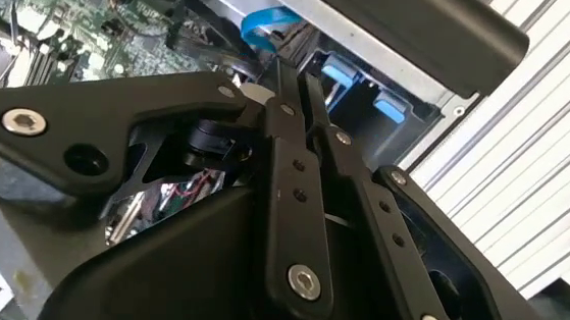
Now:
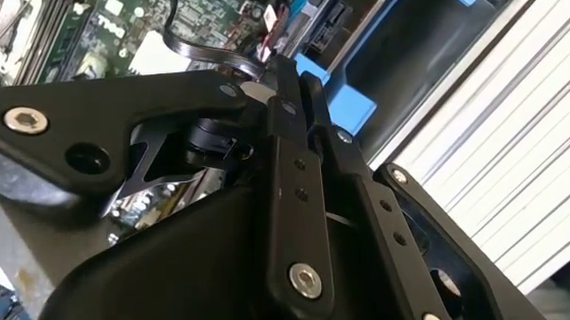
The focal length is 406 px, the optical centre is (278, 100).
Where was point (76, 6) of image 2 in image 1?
[60, 64]
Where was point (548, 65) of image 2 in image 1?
[510, 121]
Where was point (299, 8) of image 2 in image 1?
hidden
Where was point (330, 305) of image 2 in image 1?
on the gripper
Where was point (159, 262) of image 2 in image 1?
on the gripper
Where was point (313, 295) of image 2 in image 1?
on the gripper
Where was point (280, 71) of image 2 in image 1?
on the gripper
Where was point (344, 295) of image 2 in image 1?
on the gripper
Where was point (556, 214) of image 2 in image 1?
[519, 253]
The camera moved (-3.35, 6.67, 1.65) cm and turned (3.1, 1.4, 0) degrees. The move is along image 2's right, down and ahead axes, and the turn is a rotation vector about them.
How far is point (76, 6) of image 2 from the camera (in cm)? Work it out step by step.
Match in image 1: (60, 64)
Lens distortion: small
With the camera's turn undone = (60, 64) rotated by (-3.1, -1.4, 0) degrees = (48, 86)
Shift in y = 86 - 6 = 80 px
Pixels from centre = 86 - 100 = -14 px
Depth = (focal length * move down - pixels from centre * move ahead) / shift = (406 * 6.67 - (-14) * 1.65) / 80 = (2708.02 - (-23.1)) / 80 = 2731.12 / 80 = 34.1 cm
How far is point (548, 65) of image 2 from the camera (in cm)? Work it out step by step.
Match in image 1: (510, 121)
Lens distortion: small
With the camera's turn undone = (510, 121) rotated by (-3.1, -1.4, 0) degrees = (498, 143)
Shift in y = 143 - 65 = 78 px
Pixels from centre = 143 - 100 = 43 px
Depth = (focal length * move down - pixels from centre * move ahead) / shift = (406 * 6.67 - 43 * 1.65) / 78 = (2708.02 - 70.95) / 78 = 2637.07 / 78 = 33.8 cm
